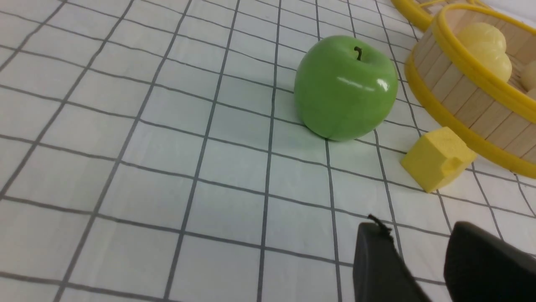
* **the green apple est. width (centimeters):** 7.6
